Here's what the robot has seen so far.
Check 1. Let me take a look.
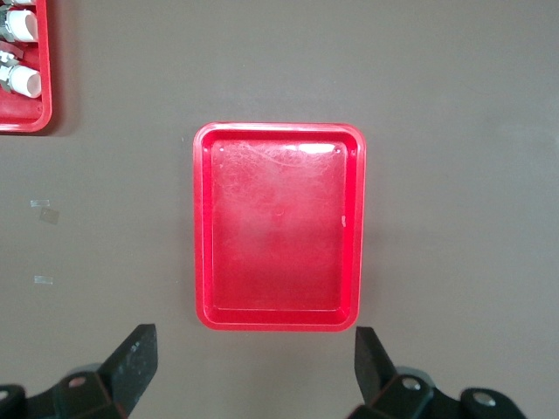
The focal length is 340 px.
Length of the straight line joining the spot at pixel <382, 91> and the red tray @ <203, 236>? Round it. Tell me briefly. It comes to 0.37 m.
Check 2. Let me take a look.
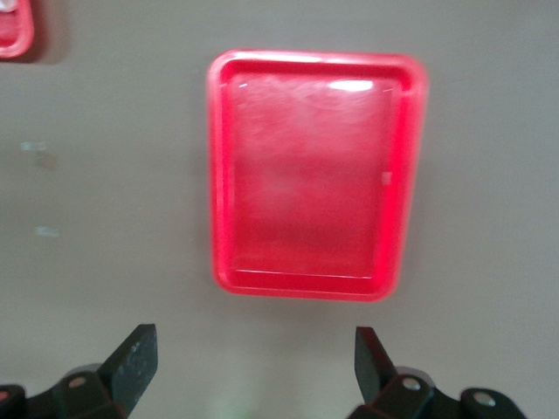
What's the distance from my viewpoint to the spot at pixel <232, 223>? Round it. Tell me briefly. Roughly 0.50 m from the viewpoint.
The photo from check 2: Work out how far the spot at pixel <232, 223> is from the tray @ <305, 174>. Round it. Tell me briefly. It comes to 0.13 m.
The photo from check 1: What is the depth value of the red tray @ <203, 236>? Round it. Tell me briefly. Estimated at 0.54 m.
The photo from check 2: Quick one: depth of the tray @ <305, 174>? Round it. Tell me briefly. Approximately 0.47 m.
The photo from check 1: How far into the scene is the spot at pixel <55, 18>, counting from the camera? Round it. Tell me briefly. Somewhere near 0.52 m.
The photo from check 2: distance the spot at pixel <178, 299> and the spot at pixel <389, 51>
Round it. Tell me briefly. Around 0.47 m, point to point.
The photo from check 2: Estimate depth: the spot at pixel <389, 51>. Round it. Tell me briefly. That's 0.42 m.
